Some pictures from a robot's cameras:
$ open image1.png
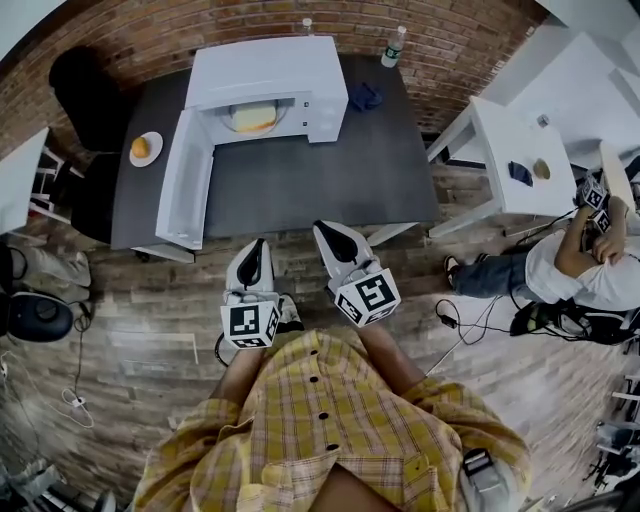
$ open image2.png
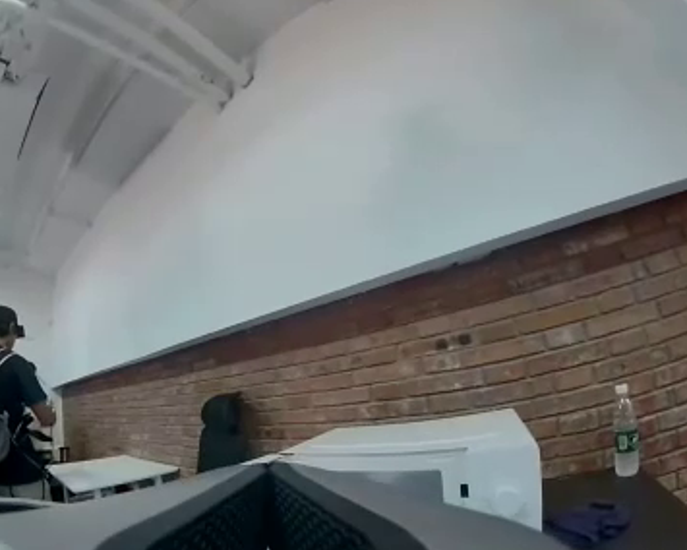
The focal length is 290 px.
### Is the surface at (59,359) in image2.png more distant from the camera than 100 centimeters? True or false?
true

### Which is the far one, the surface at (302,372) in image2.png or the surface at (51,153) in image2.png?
Checking the surface at (302,372) in image2.png against the surface at (51,153) in image2.png, the farther from the camera turns out to be the surface at (51,153) in image2.png.

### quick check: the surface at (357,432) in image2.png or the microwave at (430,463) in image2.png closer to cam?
Depth-wise, of the surface at (357,432) in image2.png and the microwave at (430,463) in image2.png, the nearer is the microwave at (430,463) in image2.png.

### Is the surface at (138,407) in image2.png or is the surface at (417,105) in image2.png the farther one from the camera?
Of the two, the surface at (138,407) in image2.png and the surface at (417,105) in image2.png, the farther is the surface at (138,407) in image2.png.

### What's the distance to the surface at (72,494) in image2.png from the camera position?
The z-distance from the camera to the surface at (72,494) in image2.png is 72.5 centimeters.

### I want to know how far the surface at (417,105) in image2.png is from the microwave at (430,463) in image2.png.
The surface at (417,105) in image2.png and the microwave at (430,463) in image2.png sit about 105.4 centimeters from each other.

